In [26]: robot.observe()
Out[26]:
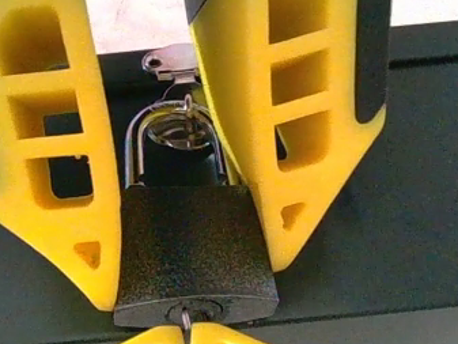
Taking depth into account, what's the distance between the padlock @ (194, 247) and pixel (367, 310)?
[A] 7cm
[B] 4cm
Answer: B
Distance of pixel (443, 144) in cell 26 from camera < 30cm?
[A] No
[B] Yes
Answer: B
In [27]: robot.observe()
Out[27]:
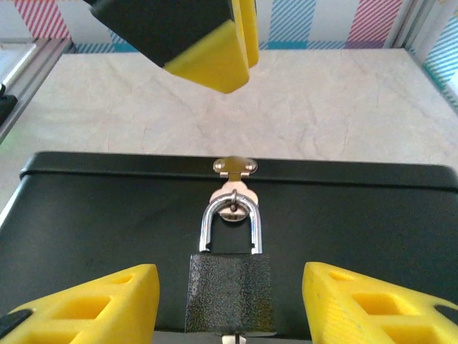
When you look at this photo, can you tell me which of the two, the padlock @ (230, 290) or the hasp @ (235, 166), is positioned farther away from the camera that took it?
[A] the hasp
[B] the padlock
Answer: A
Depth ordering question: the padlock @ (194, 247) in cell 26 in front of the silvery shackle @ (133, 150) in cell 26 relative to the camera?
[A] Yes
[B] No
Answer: A
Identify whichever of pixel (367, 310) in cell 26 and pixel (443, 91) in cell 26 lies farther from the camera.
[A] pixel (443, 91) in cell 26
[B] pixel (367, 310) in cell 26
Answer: A
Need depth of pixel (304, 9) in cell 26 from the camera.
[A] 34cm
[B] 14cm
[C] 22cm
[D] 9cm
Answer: D
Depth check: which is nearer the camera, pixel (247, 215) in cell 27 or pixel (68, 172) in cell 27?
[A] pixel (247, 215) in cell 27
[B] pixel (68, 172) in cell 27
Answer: A
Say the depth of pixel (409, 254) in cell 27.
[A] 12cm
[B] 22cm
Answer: A
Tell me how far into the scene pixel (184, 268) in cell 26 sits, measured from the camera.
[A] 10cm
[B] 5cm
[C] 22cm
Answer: A
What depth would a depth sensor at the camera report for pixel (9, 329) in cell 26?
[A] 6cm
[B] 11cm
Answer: B
